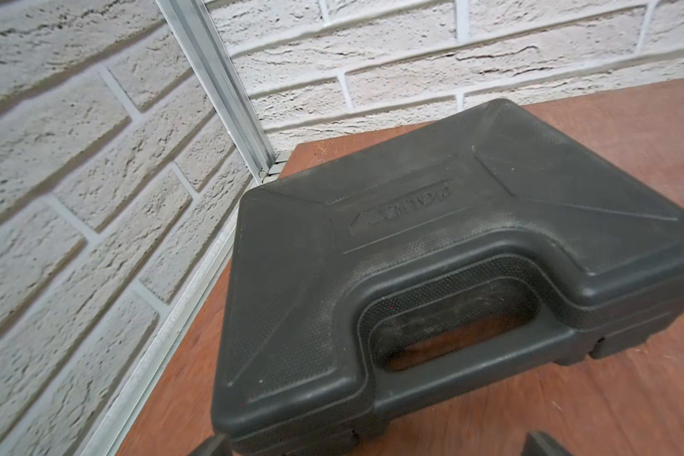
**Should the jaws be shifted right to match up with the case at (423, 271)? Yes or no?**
Yes.

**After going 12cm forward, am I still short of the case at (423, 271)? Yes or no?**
No.

